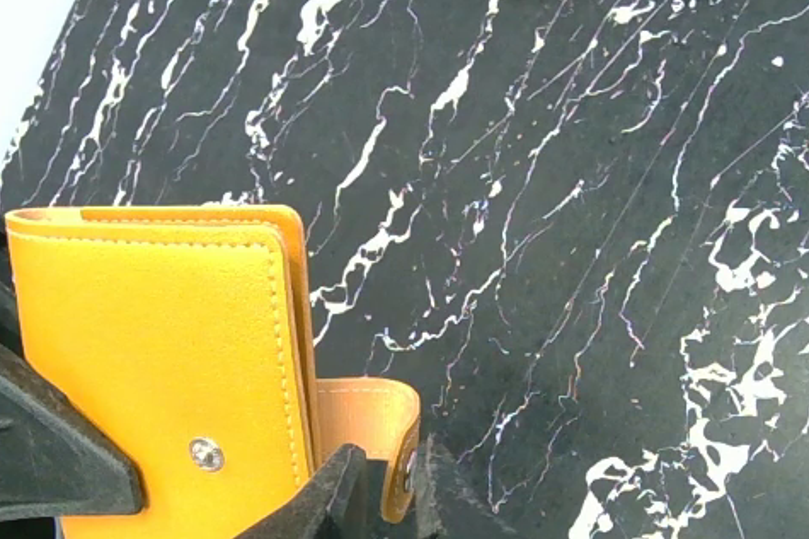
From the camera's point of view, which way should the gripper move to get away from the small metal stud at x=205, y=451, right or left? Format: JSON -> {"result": "right"}
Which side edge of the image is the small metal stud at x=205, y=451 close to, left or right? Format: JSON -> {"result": "left"}
